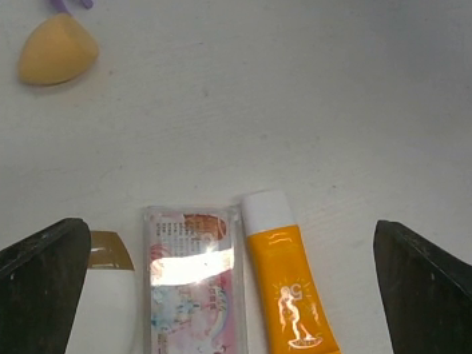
### Identify the smaller object in real life: the beige egg sponge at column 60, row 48 or the pink packet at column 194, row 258.
the beige egg sponge

### The tube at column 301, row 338: which way does the beige egg sponge have to move to get there, right or left?
right

### where is the beige egg sponge at column 60, row 48 relative to the pink packet at column 194, row 258 in camera left/right, up/down, forward/back terms? Roughly is fine.
left by 87 millimetres, up by 135 millimetres and forward by 6 millimetres

### Tell me whether the pink packet needs to go down or up in the image to reach the tube.
down

